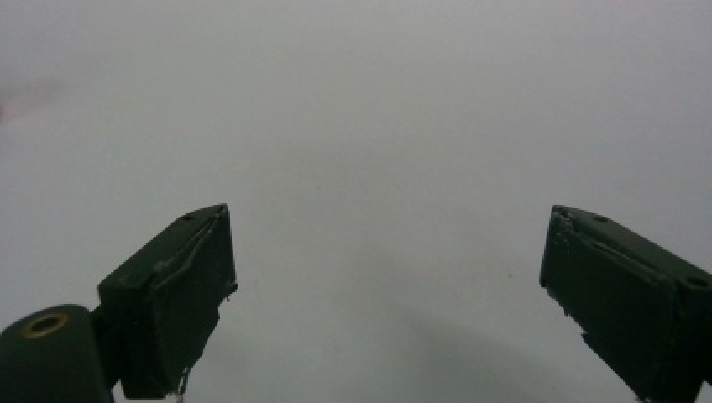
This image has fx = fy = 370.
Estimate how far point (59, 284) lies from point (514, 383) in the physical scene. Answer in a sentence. Point (514, 383) and point (59, 284) sit about 18.0 centimetres from each other.
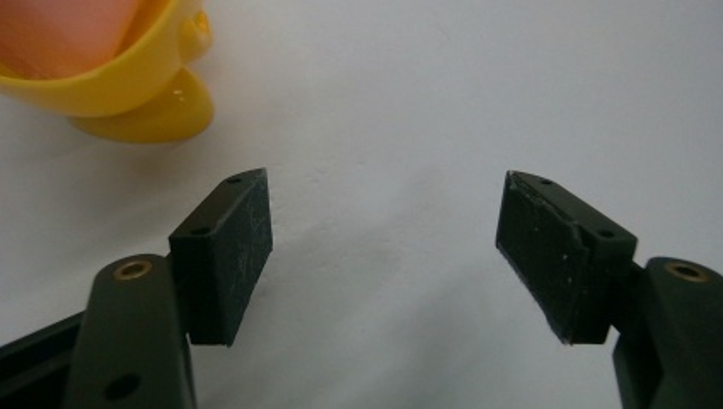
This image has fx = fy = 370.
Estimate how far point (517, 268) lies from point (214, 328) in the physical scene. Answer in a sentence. Point (214, 328) and point (517, 268) sit about 7.5 centimetres from each other.
